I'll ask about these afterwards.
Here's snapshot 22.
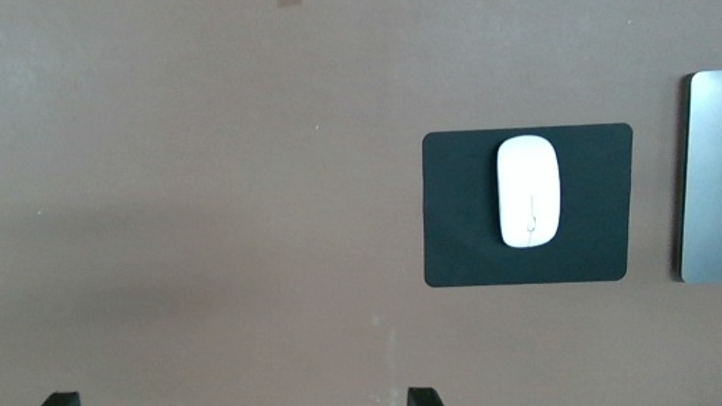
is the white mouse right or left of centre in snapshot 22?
right
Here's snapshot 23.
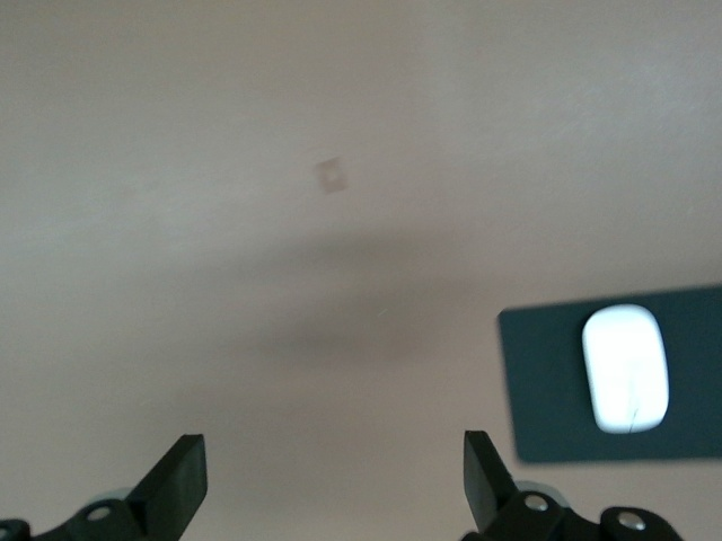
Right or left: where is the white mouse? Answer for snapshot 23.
right
